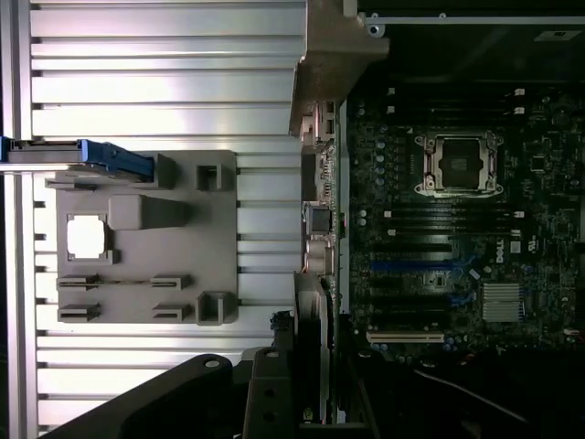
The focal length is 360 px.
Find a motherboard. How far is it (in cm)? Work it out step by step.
Position in the image: (466, 171)
Opposite edges: (466, 84), (466, 350)
Size in pixels = 350 - 84 = 266 px
True size: about 30.7 cm
Distance from the camera = focal length * true size / size in pixels = 360 * 30.7 / 266 = 41.5 cm
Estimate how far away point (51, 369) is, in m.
0.447
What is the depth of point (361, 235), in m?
0.415
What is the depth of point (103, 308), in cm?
43.5
